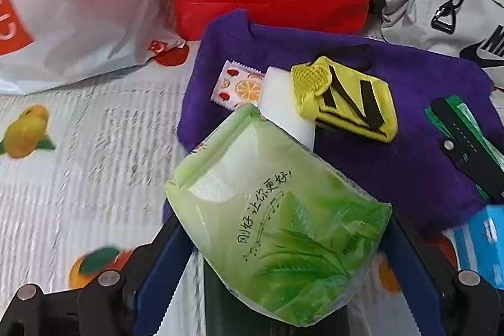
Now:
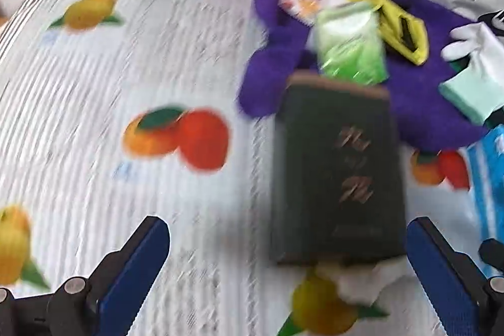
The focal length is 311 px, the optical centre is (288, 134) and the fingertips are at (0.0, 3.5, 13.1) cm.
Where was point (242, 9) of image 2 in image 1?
[174, 110]
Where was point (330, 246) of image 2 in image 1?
out of view
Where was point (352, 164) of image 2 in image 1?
out of view
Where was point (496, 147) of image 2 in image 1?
[486, 232]
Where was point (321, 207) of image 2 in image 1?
out of view
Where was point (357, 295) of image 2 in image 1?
out of view
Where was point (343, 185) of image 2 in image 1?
out of view
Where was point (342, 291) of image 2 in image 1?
out of view
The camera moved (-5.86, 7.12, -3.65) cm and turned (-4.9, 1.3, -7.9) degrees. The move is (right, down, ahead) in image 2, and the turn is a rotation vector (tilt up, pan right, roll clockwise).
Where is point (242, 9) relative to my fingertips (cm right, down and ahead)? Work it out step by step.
Match in image 1: (174, 110)
Lens distortion: small
Without the rotation = (174, 110) rotated by (4.9, -1.3, 7.9) degrees = (171, 66)
Parallax in x = 171 - 242 = -71 px
Pixels from centre = 171 - 288 = -117 px
Depth = (focal length * move right - pixels from centre * move ahead) / parallax = (311 * (-5.86) - (-117) * (-3.65)) / (-71) = (-1822.46 - 427.05) / (-71) = -2249.51 / (-71) = 31.7 cm
Right of the camera ≈ -5.0 cm
Down from the camera ≈ -13.6 cm
From the fingertips = (right, down, depth) - fingertips = (-5.0, -13.6, 31.7) - (0.0, 3.5, 13.1) = (-5.0, -17.1, 18.6) cm
Between the fingers? no
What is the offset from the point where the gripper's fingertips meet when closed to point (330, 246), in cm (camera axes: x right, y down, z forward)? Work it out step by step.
Match in image 1: out of view, so can't triangulate
Depth ≈ 15.5 cm
Right of the camera ≈ 2.2 cm
Down from the camera ≈ 5.9 cm
From the fingertips = (right, down, depth) - fingertips = (2.2, 5.9, 15.5) - (0.0, 3.5, 13.1) = (2.2, 2.4, 2.4) cm
Between the fingers? no
